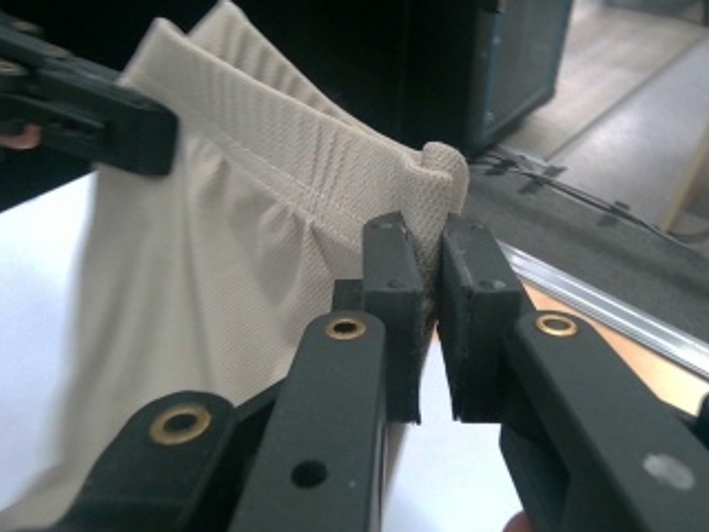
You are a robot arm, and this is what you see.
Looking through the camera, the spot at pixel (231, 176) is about 6.1 inches away.
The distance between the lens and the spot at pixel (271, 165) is 5.6 inches.
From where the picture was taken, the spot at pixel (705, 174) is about 52.0 inches away.
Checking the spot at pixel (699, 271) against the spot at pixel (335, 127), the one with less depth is the spot at pixel (335, 127).
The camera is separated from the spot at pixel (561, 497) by 2.4 inches.
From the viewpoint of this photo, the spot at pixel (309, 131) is 5.2 inches away.
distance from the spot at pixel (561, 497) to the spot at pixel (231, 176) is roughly 5.1 inches
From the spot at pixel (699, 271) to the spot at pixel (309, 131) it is 57.9 inches.
